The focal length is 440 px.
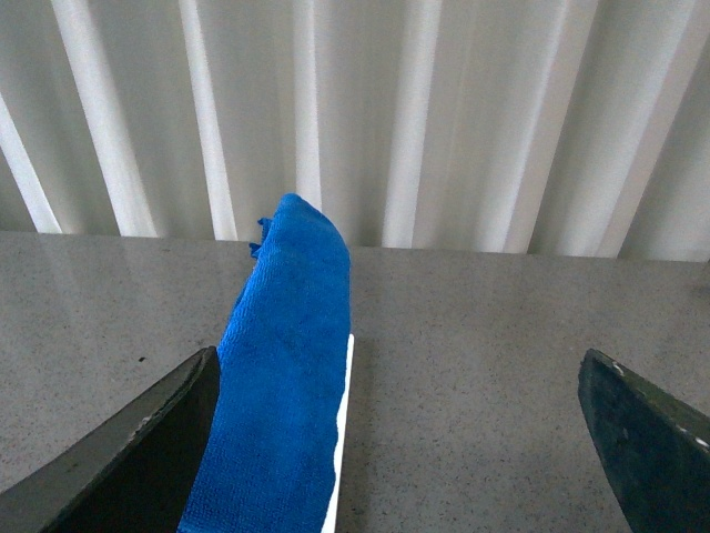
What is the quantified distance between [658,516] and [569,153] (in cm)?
69.1

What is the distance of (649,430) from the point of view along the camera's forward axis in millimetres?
79

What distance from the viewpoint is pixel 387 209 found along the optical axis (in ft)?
2.31

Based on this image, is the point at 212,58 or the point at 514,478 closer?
the point at 514,478

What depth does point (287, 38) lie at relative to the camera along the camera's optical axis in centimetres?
56.6

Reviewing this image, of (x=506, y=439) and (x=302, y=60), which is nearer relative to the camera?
(x=506, y=439)

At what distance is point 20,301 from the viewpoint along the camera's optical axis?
1.892ft

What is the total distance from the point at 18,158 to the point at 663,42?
0.92 meters

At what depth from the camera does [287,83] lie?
1.980 feet

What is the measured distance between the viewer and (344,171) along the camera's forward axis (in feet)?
2.17

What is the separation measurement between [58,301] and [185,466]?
0.61m

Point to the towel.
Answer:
[282, 366]

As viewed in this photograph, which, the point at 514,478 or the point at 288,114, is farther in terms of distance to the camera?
the point at 288,114

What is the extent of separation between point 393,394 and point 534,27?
483 millimetres

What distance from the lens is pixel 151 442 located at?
0.07 metres

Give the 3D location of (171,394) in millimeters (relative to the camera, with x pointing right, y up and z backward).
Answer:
(-33, -22, -80)

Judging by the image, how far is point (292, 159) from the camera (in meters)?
0.67

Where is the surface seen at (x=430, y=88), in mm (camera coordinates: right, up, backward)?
(99, 241, -575)
